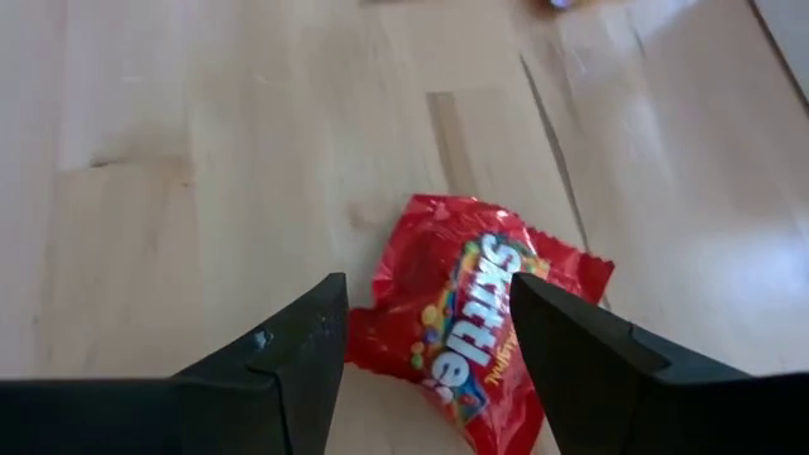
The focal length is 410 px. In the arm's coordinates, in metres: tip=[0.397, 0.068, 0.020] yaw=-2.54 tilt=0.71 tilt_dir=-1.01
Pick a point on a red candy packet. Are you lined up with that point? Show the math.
Red candy packet: pixel (434, 336)
Spot straight below the gripper: (436, 301)
Gap right in the image ≈ -0.001 m
Gap up in the image ≈ -0.010 m
Image right, in the arm's axes = (cos(yaw), sin(yaw)) = (cos(-2.54), sin(-2.54)) = (-0.824, -0.566)
Image up, in the arm's axes = (-sin(yaw), cos(yaw)) = (0.566, -0.824)
Move = gap right × image right + gap up × image up = -0.001 × (-0.824, -0.566) + (-0.010) × (0.566, -0.824) = (-0.005, 0.009) m
Target = tip + move = (0.397, 0.068) + (-0.005, 0.009) = (0.392, 0.077) m
Distance to move = √((-0.005)² + 0.009²) = 0.010 m
Lined up (within 0.02 m)? 0.010 < 0.02, so yes
